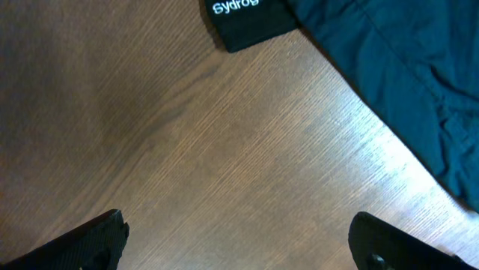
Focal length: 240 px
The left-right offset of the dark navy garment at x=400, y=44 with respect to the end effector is 0.14 m right.
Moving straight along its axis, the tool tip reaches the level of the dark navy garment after 0.16 m.
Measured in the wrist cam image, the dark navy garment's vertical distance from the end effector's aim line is 0.05 m up.
